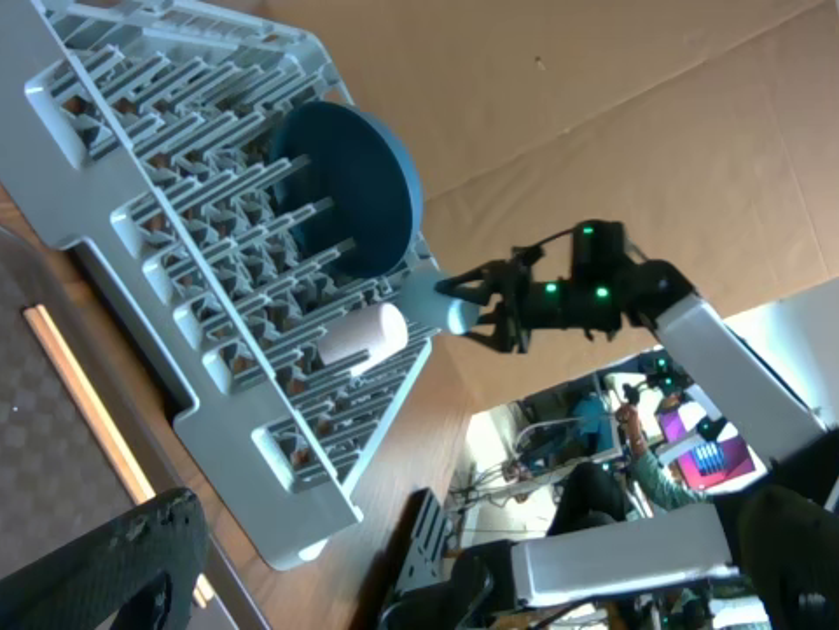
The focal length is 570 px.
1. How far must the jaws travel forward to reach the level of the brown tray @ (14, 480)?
183 millimeters.
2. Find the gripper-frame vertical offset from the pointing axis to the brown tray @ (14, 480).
Down 161 millimeters.
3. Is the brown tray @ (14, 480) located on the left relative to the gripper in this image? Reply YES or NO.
YES.
